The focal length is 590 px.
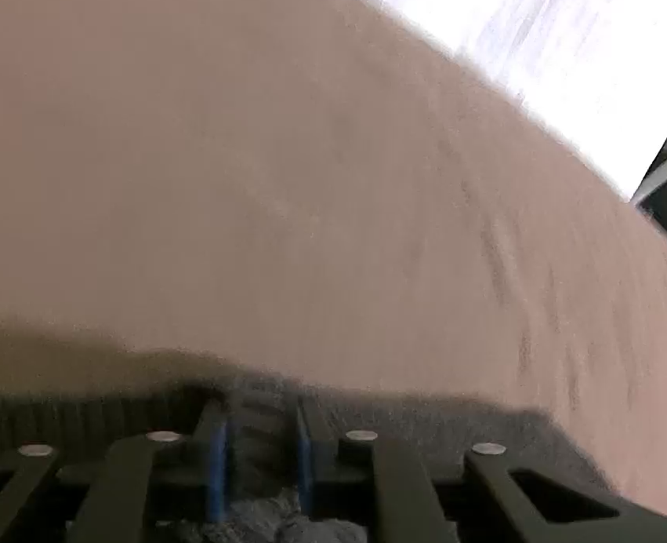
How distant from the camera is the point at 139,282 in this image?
19.1 centimetres

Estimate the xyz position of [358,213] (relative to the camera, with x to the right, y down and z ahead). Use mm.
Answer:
(11, -26, 263)

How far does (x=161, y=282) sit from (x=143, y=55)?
0.383 feet

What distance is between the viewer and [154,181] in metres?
0.214

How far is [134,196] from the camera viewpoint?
8.11 inches

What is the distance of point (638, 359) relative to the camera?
1.154 feet

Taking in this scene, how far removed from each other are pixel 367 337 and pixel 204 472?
0.454 feet

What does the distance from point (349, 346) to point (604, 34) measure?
57.2 cm

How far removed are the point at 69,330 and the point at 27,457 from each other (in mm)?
88

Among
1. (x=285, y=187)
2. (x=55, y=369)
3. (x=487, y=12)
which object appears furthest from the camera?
(x=487, y=12)

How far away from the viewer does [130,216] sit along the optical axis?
201mm

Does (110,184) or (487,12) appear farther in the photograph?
(487,12)

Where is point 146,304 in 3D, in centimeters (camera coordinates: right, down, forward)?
(-6.1, 1.1, 18.8)

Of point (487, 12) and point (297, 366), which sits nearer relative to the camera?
point (297, 366)

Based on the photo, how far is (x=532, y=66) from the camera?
618 millimetres

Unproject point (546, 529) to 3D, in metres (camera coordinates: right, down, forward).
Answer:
(0.030, 0.034, 0.071)

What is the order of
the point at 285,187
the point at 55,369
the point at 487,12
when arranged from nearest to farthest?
the point at 55,369 → the point at 285,187 → the point at 487,12

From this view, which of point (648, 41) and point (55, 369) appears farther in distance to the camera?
point (648, 41)

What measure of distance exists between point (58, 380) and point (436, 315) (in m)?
0.161

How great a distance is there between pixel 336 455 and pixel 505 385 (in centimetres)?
17.5

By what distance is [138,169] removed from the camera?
0.698 ft

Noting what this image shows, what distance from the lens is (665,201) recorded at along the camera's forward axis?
898 millimetres

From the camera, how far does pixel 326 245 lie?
0.243m
